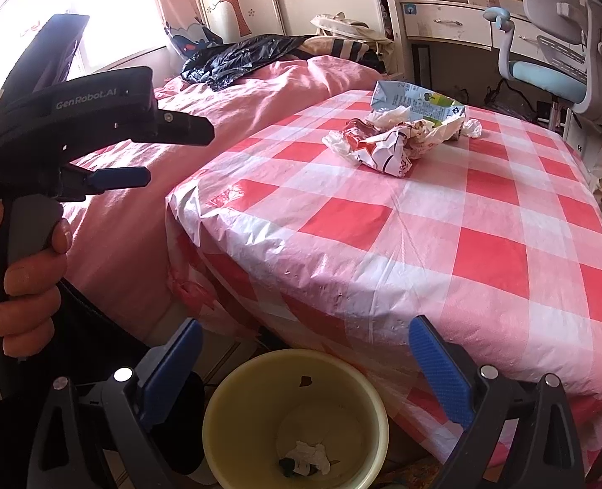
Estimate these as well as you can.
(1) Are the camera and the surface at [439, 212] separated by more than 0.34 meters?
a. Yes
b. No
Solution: b.
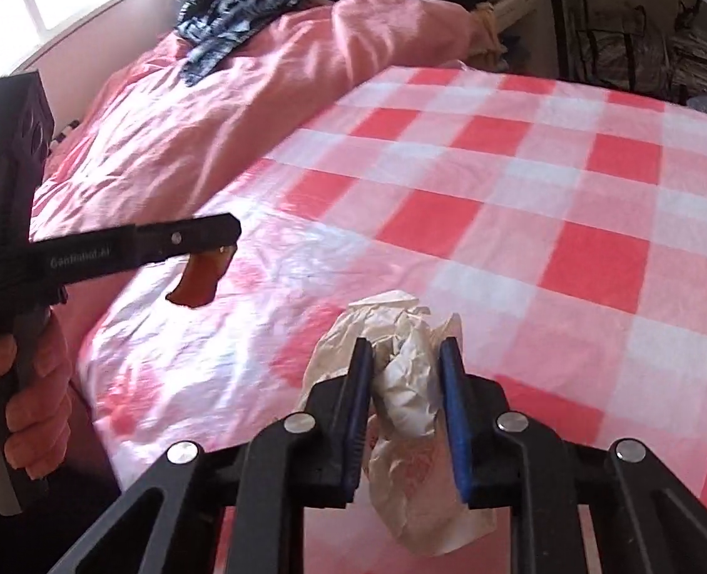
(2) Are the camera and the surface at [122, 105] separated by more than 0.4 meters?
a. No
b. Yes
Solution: b.
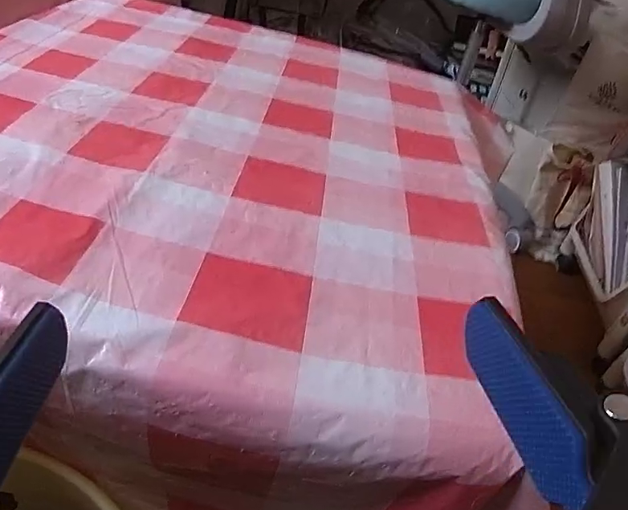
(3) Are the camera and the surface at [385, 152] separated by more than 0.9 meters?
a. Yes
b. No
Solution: b.
